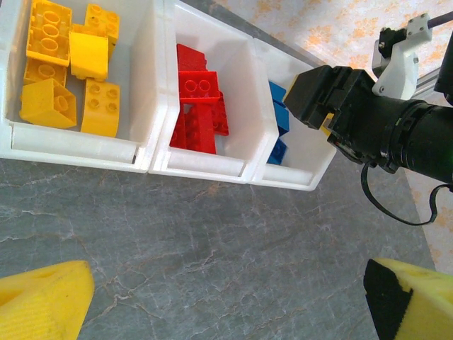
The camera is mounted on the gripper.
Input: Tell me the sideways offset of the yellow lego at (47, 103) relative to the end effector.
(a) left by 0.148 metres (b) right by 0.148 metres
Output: (a) left by 0.148 metres
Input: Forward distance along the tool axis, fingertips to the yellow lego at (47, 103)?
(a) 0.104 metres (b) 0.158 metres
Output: (b) 0.158 metres
